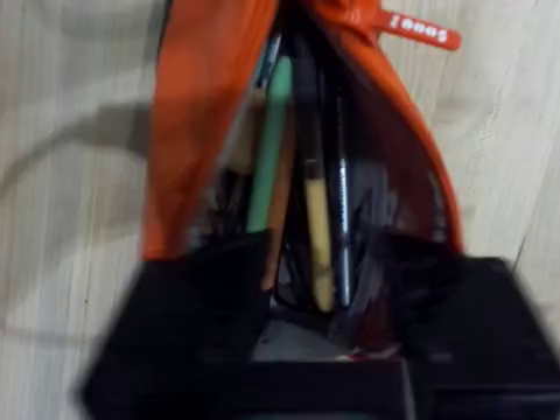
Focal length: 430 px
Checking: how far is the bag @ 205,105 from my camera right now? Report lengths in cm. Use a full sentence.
Relative to the camera, the bag @ 205,105 sits at a depth of 19.0 cm.
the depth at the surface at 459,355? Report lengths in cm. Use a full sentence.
Seen from the camera, the surface at 459,355 lies at a depth of 10.9 cm.
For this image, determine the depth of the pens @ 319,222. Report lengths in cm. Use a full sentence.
The pens @ 319,222 is at a depth of 21.6 cm.
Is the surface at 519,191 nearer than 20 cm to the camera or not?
Nope
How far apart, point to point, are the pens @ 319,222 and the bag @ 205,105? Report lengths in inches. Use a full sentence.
The vector from the pens @ 319,222 to the bag @ 205,105 has a length of 3.1 in.
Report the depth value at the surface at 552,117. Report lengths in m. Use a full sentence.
The distance between the lens and the surface at 552,117 is 0.266 m.
